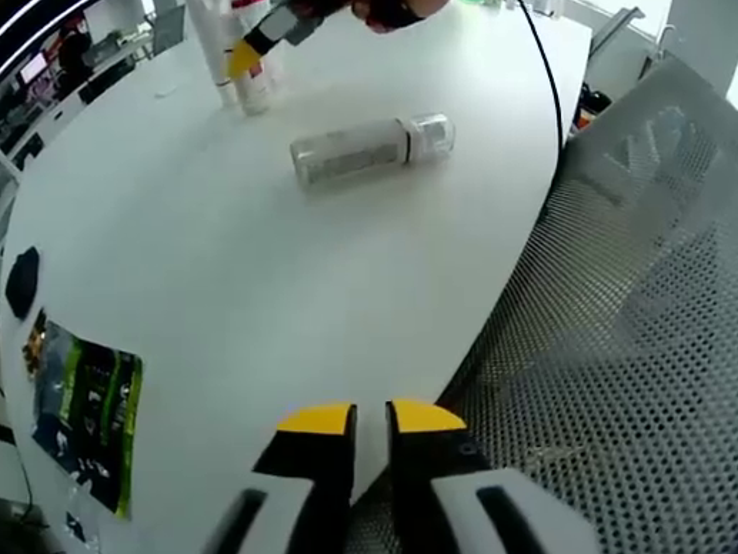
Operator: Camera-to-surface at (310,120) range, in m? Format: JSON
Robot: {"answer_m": 0.262}
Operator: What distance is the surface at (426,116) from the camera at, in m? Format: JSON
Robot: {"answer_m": 0.210}
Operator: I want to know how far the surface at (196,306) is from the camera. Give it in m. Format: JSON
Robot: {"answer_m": 0.169}
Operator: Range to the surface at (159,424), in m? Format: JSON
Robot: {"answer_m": 0.131}
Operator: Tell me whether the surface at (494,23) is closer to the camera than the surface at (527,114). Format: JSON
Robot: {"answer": false}
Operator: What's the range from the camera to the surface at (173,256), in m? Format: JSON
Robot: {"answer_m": 0.190}
